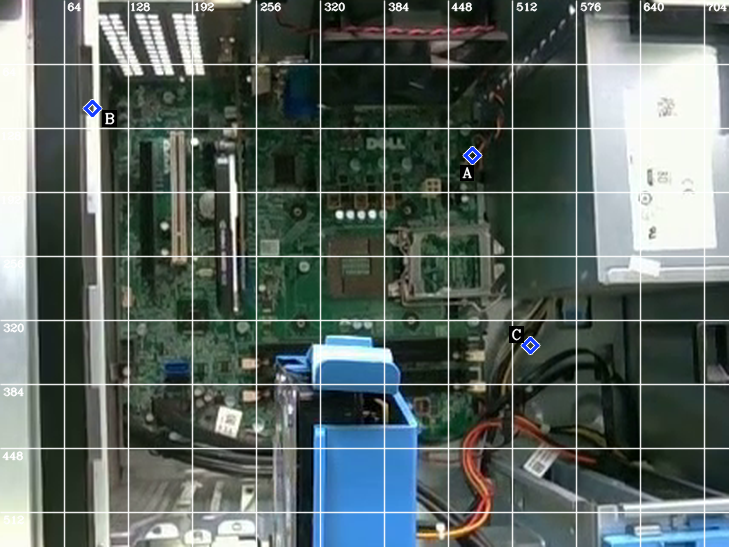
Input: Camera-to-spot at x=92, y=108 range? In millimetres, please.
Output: approx. 292 millimeters
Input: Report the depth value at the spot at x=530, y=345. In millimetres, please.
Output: approx. 480 millimeters
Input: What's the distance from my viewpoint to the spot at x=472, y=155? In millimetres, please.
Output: approx. 480 millimeters
